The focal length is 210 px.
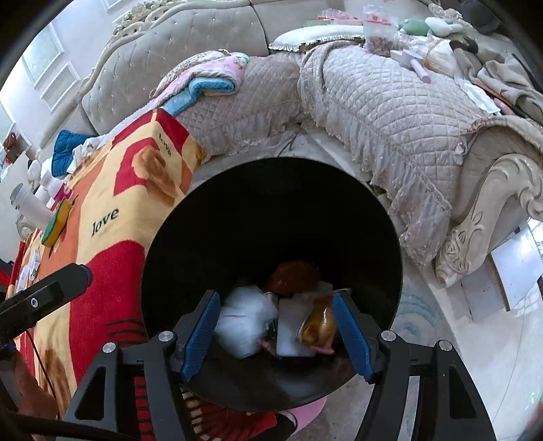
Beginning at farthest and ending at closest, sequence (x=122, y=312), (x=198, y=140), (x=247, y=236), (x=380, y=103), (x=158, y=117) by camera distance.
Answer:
(x=198, y=140)
(x=380, y=103)
(x=158, y=117)
(x=247, y=236)
(x=122, y=312)

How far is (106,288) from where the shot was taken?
0.465 feet

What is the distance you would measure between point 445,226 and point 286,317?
43.3 centimetres

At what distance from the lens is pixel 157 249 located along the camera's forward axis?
0.169m

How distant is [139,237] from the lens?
18.1 cm

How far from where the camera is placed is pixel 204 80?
0.648 m

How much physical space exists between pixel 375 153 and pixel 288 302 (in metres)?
0.549

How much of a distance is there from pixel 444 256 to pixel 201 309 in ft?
1.954

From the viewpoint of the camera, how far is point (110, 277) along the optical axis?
0.148 metres

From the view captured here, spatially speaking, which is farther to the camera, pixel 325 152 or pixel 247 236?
pixel 325 152

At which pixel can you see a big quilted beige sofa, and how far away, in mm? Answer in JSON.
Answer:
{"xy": [390, 111], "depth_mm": 409}

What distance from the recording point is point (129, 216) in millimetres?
185

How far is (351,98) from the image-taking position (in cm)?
55.2

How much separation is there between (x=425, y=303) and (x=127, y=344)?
0.663 meters

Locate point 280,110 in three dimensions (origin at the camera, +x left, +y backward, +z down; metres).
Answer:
(-0.038, -0.905, -0.654)

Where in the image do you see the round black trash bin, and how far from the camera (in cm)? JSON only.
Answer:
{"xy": [271, 209], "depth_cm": 22.6}

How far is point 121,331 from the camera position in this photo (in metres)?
0.120

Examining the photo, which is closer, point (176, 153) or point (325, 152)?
point (176, 153)

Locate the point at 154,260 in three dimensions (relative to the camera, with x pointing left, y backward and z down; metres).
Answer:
(0.106, -0.166, 0.018)
